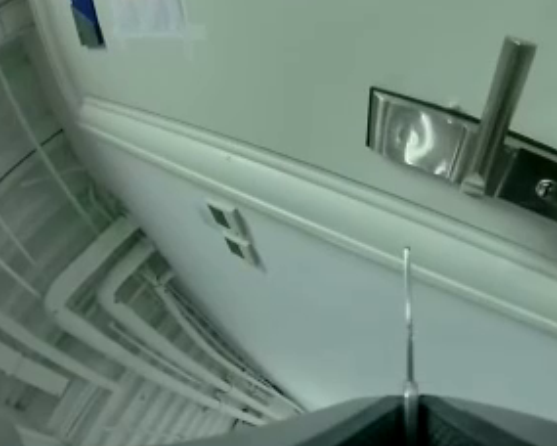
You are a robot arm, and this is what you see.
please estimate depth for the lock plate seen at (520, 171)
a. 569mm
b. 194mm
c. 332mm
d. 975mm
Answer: b. 194mm
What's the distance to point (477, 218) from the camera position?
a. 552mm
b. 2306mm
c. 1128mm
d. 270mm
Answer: d. 270mm
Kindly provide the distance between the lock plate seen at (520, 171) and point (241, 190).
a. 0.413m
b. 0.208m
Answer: a. 0.413m
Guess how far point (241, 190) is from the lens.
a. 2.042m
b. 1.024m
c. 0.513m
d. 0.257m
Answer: c. 0.513m
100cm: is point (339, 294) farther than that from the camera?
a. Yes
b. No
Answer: b. No
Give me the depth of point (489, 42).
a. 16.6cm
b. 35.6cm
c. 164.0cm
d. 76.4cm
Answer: a. 16.6cm
